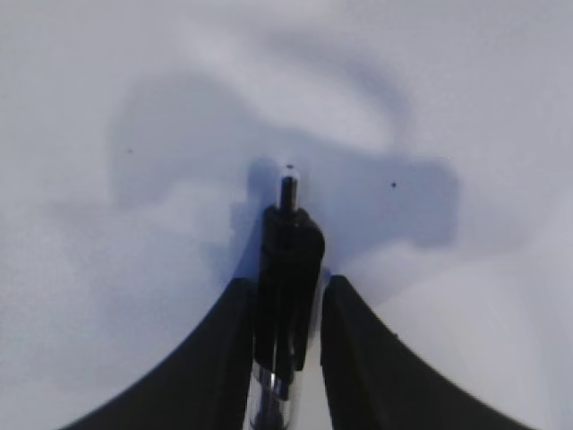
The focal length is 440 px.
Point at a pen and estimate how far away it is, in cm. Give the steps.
Location: (293, 241)
Edge pixels: (256, 296), (312, 301)
Apparent size = sqrt((312 - 256)^2 + (301 - 296)^2) = 56 px
Physical size: about 1.4 cm
Depth = focal length * physical size / apparent size = 440 * 1.4 / 56 = 11.0 cm
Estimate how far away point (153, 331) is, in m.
0.121
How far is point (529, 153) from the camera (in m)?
0.110
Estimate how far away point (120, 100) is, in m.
0.097
